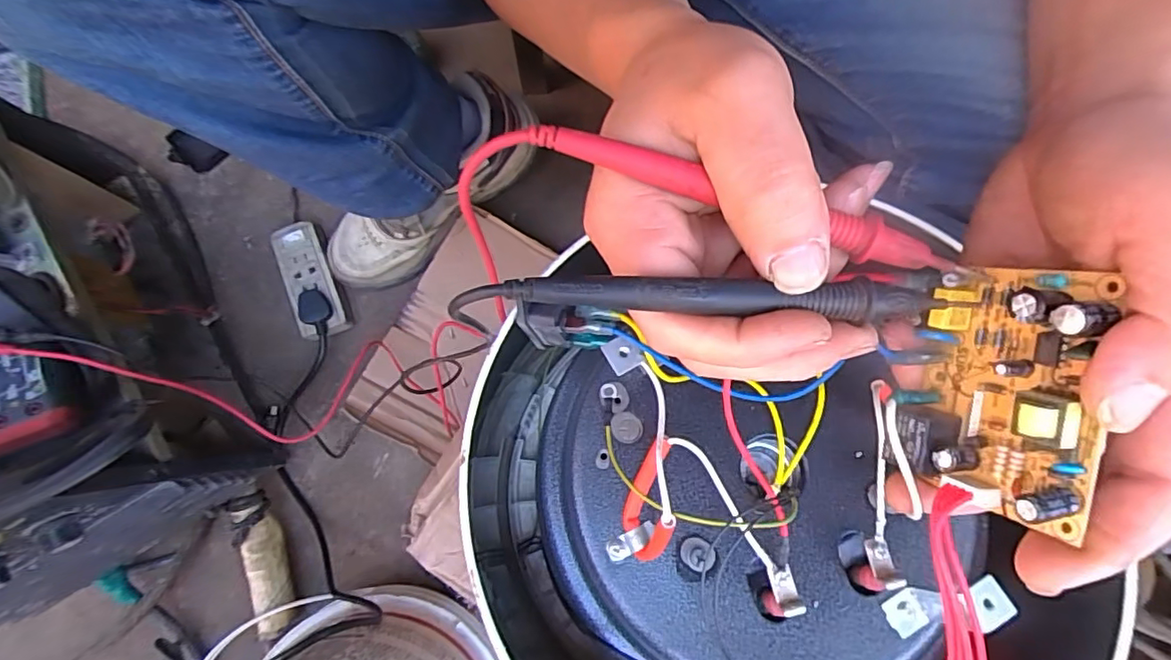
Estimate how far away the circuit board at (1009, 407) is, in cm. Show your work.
Edges: (1069, 270), (1069, 546)
Real size ≈ 8.4 cm
Size in pixels = 546 - 270 = 276 px
Focal length ≈ 570 px
Distance from the camera = focal length × real size / size in pixels = 570 × 8.4 / 276 = 17.3 cm
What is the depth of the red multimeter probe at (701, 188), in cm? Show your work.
Edges: (532, 135), (953, 266)
Real size ≈ 12.9 cm
Size in pixels = √((953 - 532)² + (266 - 135)²) = 441 px
Distance from the camera = focal length × real size / size in pixels = 570 × 12.9 / 441 = 16.7 cm
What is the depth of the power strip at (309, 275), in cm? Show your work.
Edges: (290, 224), (332, 335)
Real size ≈ 13.3 cm
Size in pixels = √((332 - 290)² + (335 - 224)²) = 119 px
Distance from the camera = focal length × real size / size in pixels = 570 × 13.3 / 119 = 63.7 cm
